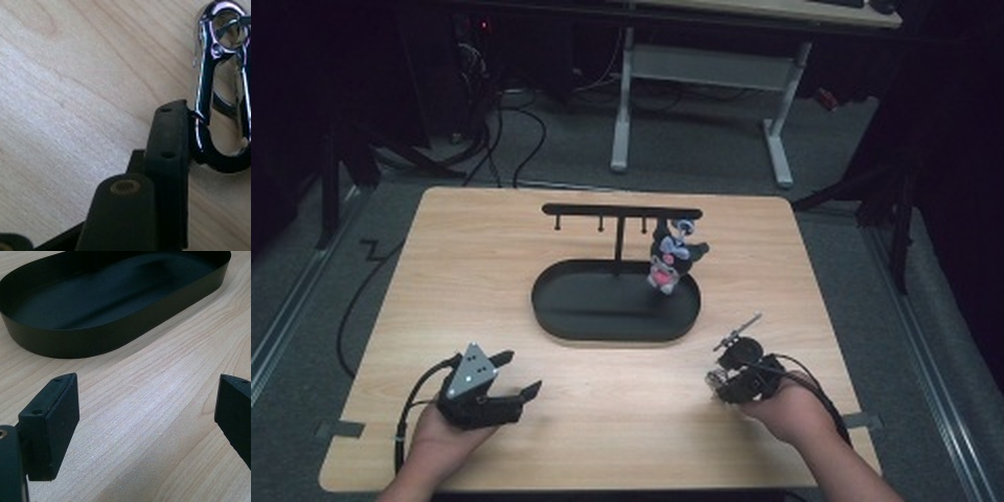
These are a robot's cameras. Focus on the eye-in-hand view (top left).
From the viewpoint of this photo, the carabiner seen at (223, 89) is 3.6 inches away.
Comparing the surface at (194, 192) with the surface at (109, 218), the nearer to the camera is the surface at (109, 218).
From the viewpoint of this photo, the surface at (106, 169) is 4.6 inches away.
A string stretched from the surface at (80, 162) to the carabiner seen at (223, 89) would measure 2.0 inches.
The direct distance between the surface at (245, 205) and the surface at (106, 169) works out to 1.8 inches.
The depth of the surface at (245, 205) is 4.3 inches.
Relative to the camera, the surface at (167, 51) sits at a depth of 4.3 inches.
